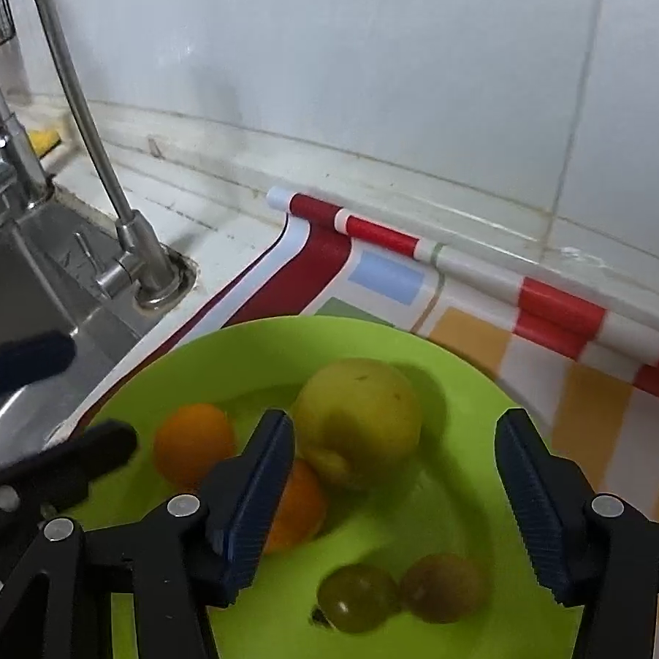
**Question:** Is the measured width of the large yellow-green fruit at (357, 413) above 0.02 m?
1) Yes 2) No
**Answer:** 1)

**Question:** In this photo, with respect to the large yellow-green fruit at (357, 413), does the orange at (195, 435) appear left or right?
1) left 2) right
**Answer:** 1)

**Question:** What horizontal direction, left or right, takes the large yellow-green fruit at (357, 413) to the faucet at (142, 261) in this picture?
1) left 2) right
**Answer:** 1)

**Question:** From the orange at (195, 435), is the faucet down or up in the frame?
1) down 2) up
**Answer:** 2)

**Question:** With the large yellow-green fruit at (357, 413) as the reference, is the faucet down or up on screen?
1) down 2) up
**Answer:** 2)

